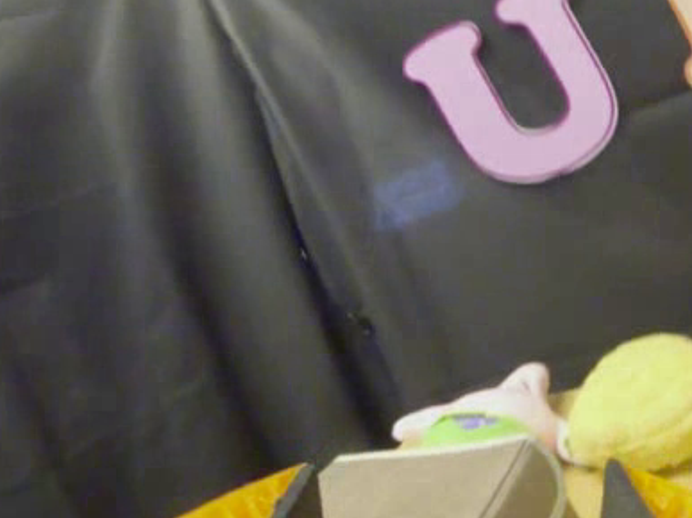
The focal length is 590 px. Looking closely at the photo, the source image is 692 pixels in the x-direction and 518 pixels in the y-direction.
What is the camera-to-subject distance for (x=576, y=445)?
51.9 cm

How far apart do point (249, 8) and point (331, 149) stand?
0.395m

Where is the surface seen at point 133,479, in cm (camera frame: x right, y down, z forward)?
(-33.8, 37.4, 79.3)

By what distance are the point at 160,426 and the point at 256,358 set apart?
8.79 inches

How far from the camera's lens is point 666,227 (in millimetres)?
734

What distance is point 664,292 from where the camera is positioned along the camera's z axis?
0.762 meters

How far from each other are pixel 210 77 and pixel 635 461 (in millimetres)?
1004

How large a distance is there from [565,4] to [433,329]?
675 mm

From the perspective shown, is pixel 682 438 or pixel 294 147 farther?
pixel 294 147

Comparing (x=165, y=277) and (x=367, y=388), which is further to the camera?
(x=367, y=388)

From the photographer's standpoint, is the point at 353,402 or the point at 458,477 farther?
the point at 353,402

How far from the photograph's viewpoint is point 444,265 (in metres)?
1.001

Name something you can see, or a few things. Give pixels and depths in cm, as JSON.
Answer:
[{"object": "pink-and-green soft toy", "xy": [487, 413], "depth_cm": 59.4}]

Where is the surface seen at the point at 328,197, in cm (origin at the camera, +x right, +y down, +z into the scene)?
(-3.4, -12.6, 105.5)

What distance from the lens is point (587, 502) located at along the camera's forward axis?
1.577 ft

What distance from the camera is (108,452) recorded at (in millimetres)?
787

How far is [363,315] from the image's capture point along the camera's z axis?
108.4 cm

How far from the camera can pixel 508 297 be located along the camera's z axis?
0.936m
